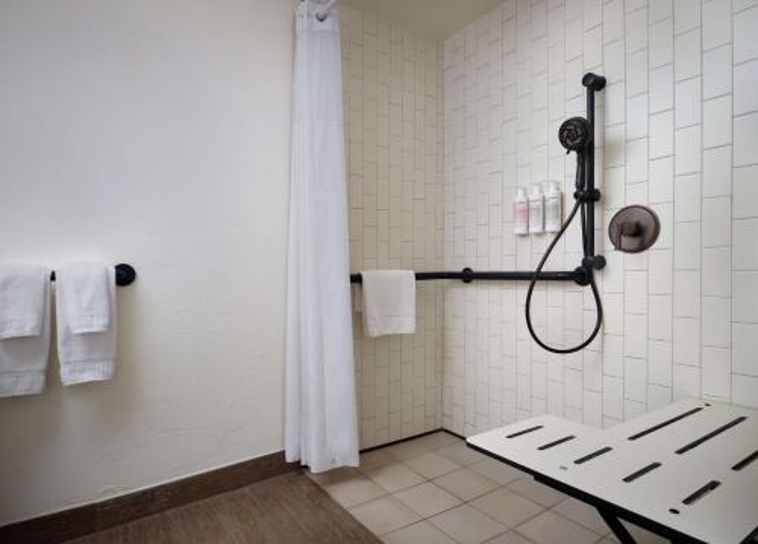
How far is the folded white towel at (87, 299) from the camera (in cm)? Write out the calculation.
Edge pixels: (82, 263), (82, 334)
Real span ≈ 23.4 cm
Span in pixels = 334 − 263 = 71 px
Focal length ≈ 430 px
Distance from the camera = focal length × real span / span in pixels = 430 × 23.4 / 71 = 141.7 cm
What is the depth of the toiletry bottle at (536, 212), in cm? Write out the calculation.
Edge pixels: (536, 184), (536, 234)
Real span ≈ 22.2 cm
Span in pixels = 234 − 184 = 50 px
Distance from the camera = focal length × real span / span in pixels = 430 × 22.2 / 50 = 190.9 cm
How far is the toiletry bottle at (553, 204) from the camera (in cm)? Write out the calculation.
Edge pixels: (552, 181), (553, 233)
Real span ≈ 22.3 cm
Span in pixels = √((553 − 552)² + (233 − 181)²) = 52 px
Distance from the camera = focal length × real span / span in pixels = 430 × 22.3 / 52 = 184.4 cm
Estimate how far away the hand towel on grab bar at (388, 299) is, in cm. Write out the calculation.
Edge pixels: (388, 269), (388, 335)
Real span ≈ 31.9 cm
Span in pixels = 335 − 269 = 66 px
Distance from the camera = focal length × real span / span in pixels = 430 × 31.9 / 66 = 207.8 cm
